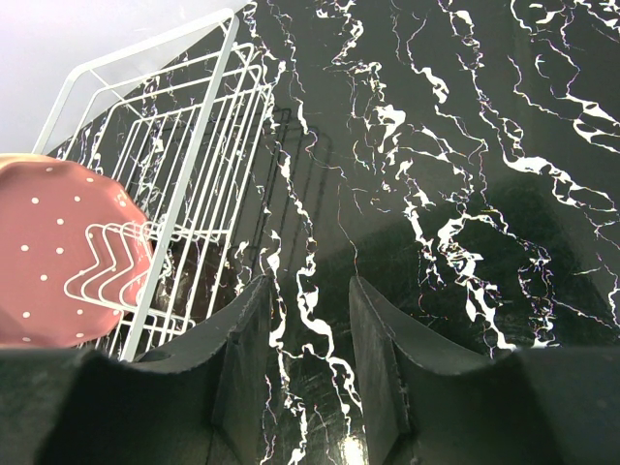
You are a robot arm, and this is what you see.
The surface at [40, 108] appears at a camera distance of 66.4 cm.
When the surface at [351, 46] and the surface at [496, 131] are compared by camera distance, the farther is the surface at [351, 46].
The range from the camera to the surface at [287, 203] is 40.8 cm.
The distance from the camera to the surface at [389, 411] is 7.3 cm.
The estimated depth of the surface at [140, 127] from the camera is 61.3 cm.
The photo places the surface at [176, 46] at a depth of 63.0 cm.
